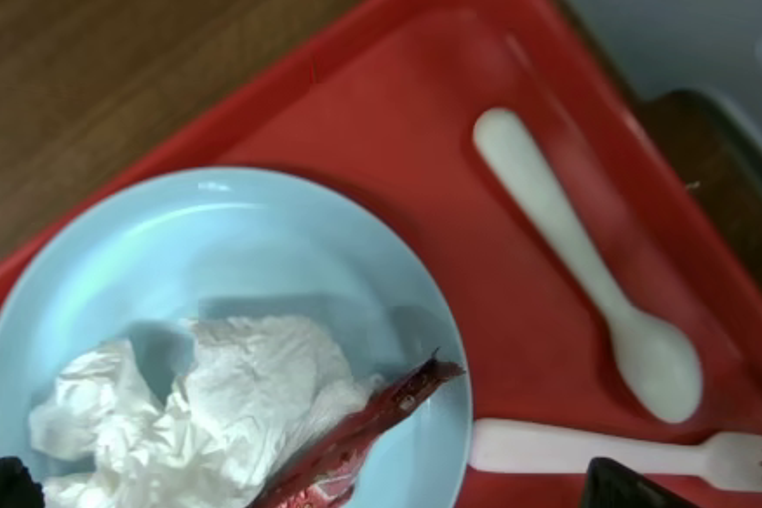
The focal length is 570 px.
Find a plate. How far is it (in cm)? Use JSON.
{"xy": [218, 242], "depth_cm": 22.5}
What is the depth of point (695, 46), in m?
0.212
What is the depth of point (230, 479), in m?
0.192
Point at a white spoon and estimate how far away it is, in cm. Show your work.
Position in the image: (655, 354)
Edge pixels: (477, 121), (693, 409)
Size in the image = sqrt((693 - 477)**2 + (409 - 121)**2) = 360 px
Real size ~ 15.3 cm
Distance = focal length * real size / size in the image = 570 * 15.3 / 360 = 24.2 cm
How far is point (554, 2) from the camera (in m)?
0.238
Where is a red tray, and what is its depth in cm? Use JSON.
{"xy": [458, 44], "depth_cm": 23.8}
